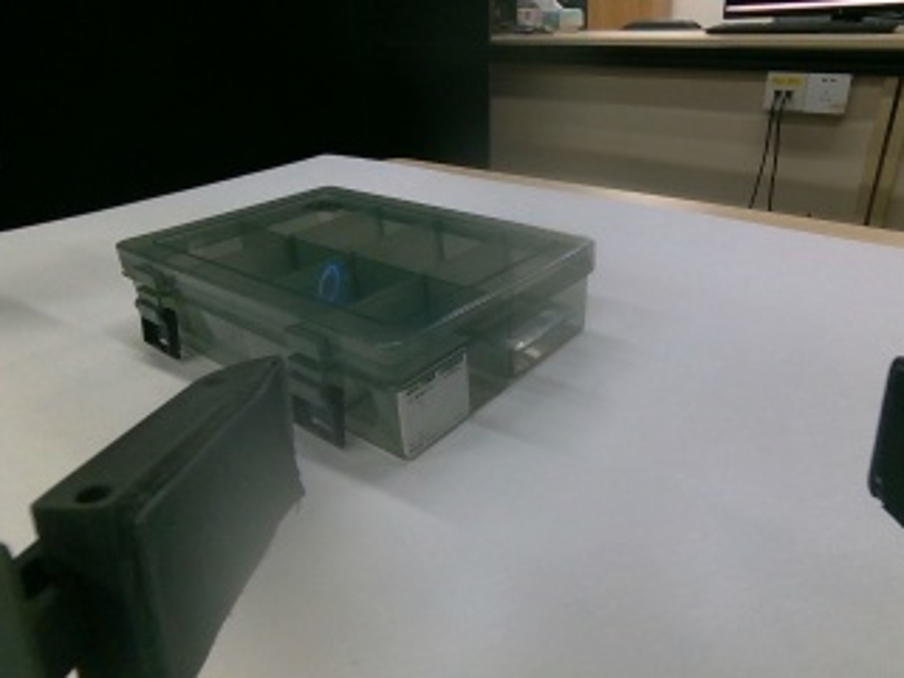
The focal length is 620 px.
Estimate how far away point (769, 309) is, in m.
0.324
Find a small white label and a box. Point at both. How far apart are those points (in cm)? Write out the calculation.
Small white label: at (436, 399), depth: about 22.3 cm
Box: at (320, 303), depth: about 23.1 cm
Offset across the image: about 5.7 cm
Depth offset = 23.1 - 22.3 = 0.8 cm
Distance = sqrt(offset across the image^2 + depth offset^2) = sqrt(5.7^2 + 0.8^2) = 5.8 cm
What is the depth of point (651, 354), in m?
0.287
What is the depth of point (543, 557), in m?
0.182
